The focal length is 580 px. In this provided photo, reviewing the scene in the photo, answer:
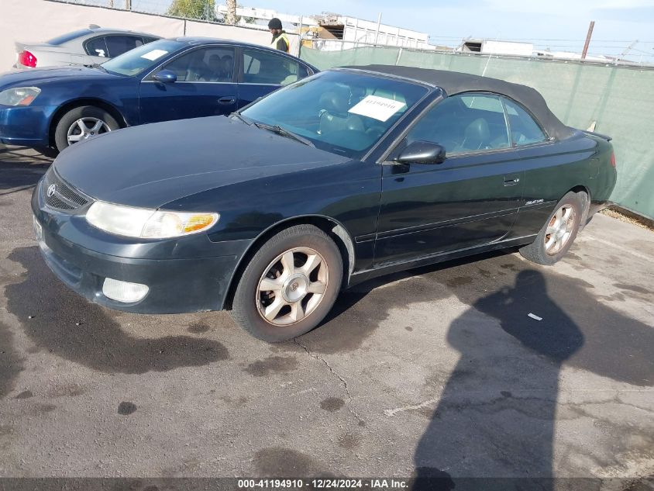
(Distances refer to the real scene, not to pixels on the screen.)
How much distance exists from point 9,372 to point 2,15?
521 inches

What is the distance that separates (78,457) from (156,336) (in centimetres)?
108

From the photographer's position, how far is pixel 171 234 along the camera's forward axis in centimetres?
302

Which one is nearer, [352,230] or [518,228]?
[352,230]

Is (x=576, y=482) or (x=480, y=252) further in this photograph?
(x=480, y=252)

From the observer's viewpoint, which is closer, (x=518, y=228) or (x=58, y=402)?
(x=58, y=402)

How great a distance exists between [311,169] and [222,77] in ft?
14.4

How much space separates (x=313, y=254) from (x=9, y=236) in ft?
8.87

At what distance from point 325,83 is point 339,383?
255 cm

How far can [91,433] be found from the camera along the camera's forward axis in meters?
2.64

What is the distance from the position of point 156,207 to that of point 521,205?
120 inches

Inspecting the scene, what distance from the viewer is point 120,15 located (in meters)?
15.1

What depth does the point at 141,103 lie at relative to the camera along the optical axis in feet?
22.4

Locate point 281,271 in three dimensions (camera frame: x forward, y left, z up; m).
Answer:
(3.51, 0.28, -0.16)

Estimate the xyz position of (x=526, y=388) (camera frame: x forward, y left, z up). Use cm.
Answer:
(348, -120, -86)

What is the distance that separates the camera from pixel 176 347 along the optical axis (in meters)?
3.42

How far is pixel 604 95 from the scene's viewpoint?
8143mm

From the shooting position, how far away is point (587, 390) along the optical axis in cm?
355

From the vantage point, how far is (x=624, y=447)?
305 cm

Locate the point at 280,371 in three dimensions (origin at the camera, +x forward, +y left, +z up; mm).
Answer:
(3310, 268, -718)

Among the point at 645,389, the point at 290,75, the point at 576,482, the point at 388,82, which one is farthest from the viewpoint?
the point at 290,75

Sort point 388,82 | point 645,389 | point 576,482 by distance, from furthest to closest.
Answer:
point 388,82 → point 645,389 → point 576,482

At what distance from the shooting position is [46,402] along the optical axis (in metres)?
2.81
